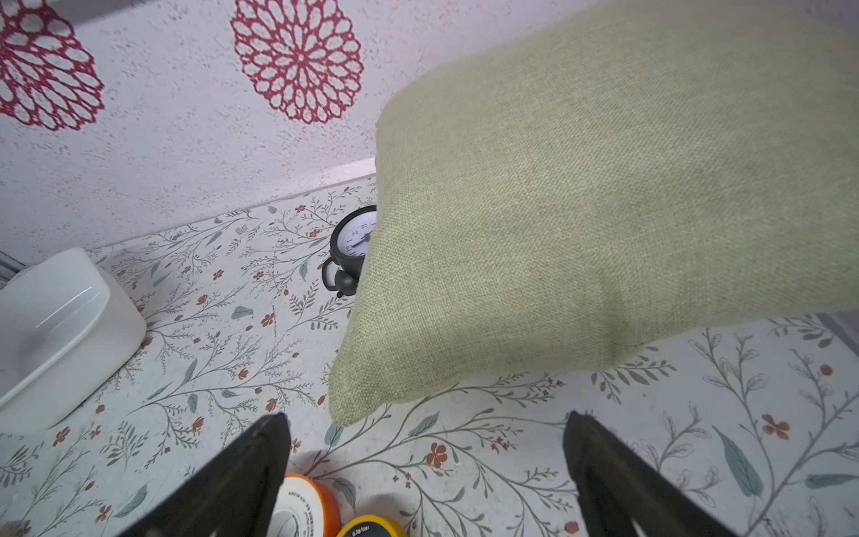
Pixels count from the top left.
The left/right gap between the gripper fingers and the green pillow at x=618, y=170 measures 0.113 meters to the right.
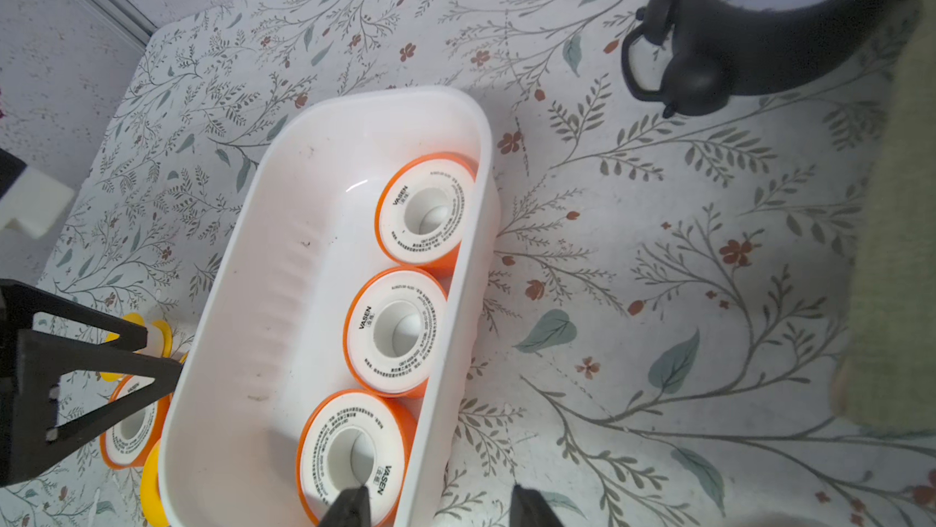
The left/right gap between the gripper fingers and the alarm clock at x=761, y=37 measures 0.152 meters to the right.
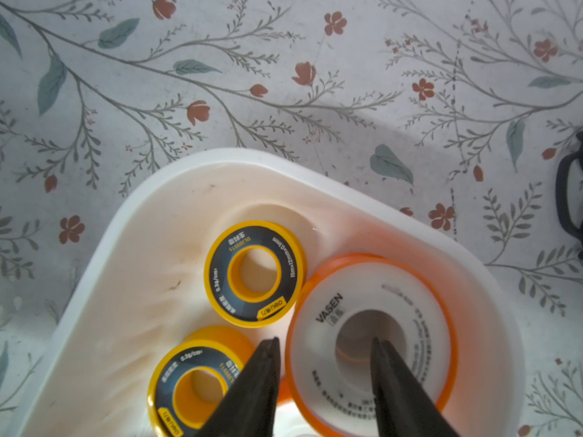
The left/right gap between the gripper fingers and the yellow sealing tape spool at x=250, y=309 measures 0.041 meters to the left.
